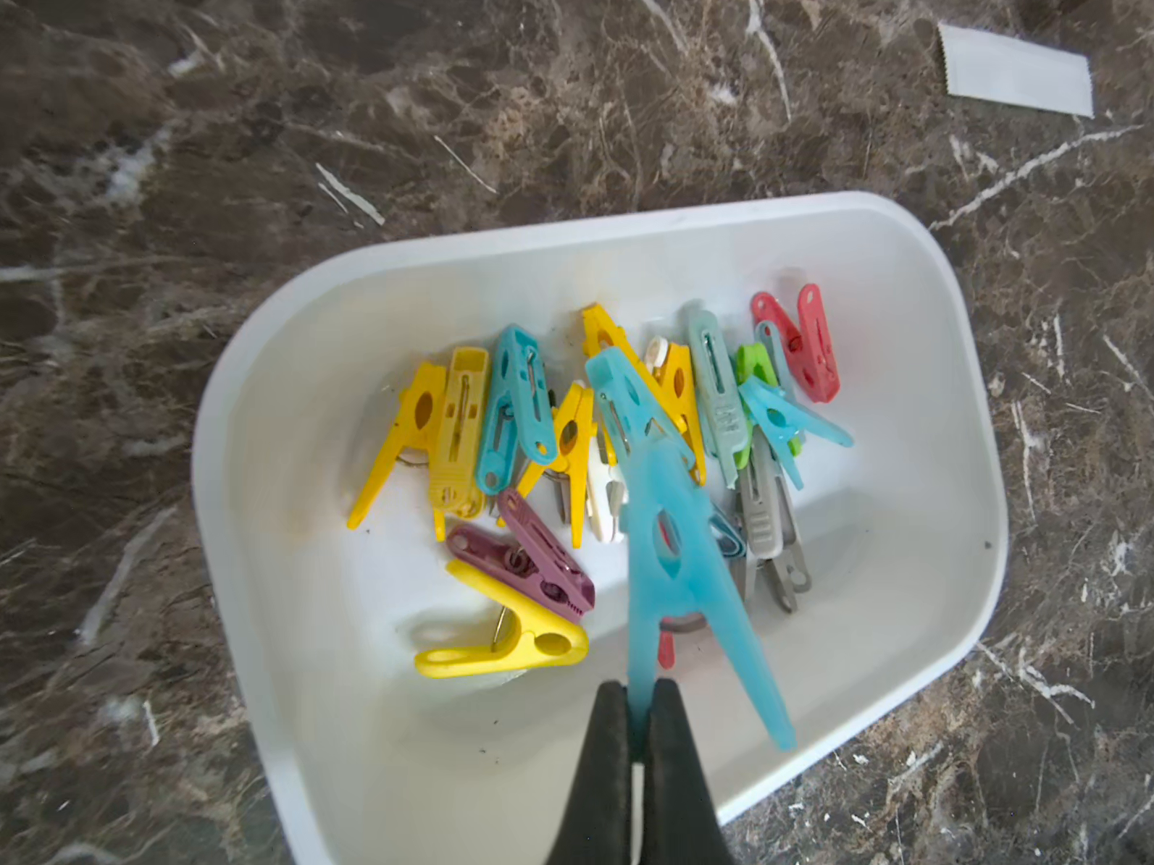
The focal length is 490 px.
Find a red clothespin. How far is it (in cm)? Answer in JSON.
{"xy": [808, 342], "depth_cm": 21.2}
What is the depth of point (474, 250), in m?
0.12
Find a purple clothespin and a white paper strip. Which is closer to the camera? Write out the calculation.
Purple clothespin: pixel (532, 562), depth: about 17.6 cm
White paper strip: pixel (996, 67), depth: about 30.7 cm
Depths: 17.6 < 30.7
Answer: purple clothespin
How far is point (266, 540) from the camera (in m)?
0.11
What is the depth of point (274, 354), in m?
0.11
